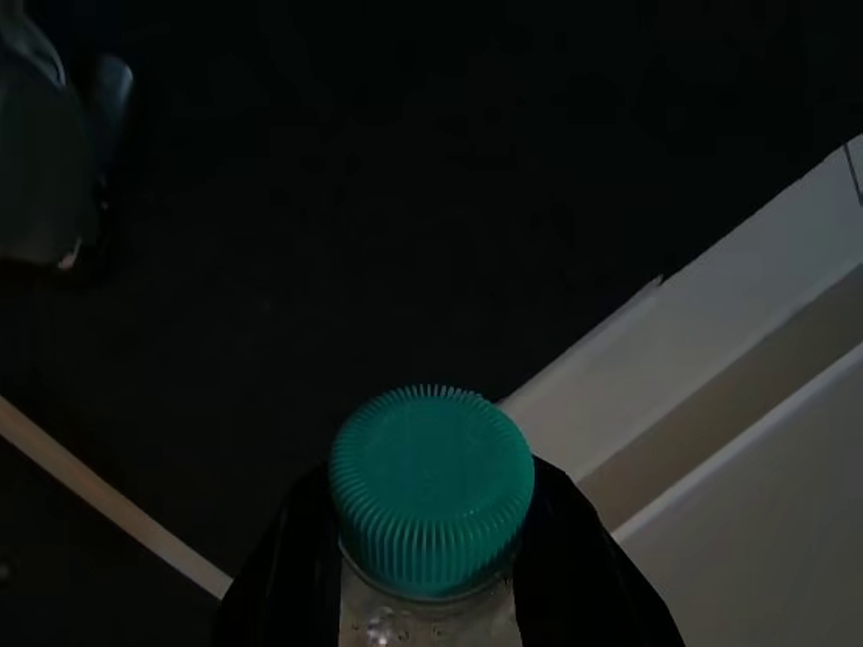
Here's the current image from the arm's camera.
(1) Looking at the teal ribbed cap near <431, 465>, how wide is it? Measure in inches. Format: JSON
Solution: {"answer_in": 1.0}
